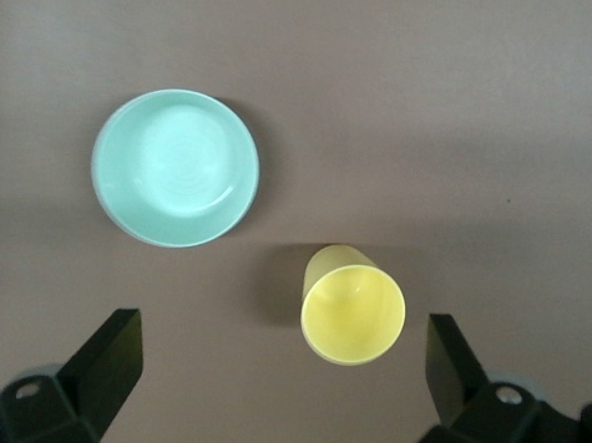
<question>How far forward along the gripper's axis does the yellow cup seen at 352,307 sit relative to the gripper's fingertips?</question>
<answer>246 mm from the fingertips.</answer>
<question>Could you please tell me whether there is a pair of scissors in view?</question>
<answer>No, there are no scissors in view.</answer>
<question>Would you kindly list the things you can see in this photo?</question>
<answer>There is a mint-green bowl, a yellow cup and two black gripper fingers on or above a plain greyish-brown surface.</answer>
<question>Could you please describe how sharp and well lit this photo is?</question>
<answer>The photo is reasonably clear, with soft lighting and gentle shadows on the surface.</answer>
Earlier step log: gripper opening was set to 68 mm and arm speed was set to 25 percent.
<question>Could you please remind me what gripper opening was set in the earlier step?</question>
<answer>68 mm</answer>
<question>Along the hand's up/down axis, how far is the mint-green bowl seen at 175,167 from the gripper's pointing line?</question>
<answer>Offset is 33 mm up.</answer>
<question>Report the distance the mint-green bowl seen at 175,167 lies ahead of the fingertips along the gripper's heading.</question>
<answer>240 mm from the fingertips.</answer>
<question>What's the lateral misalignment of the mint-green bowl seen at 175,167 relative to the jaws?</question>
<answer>That's 107 mm to the left.</answer>
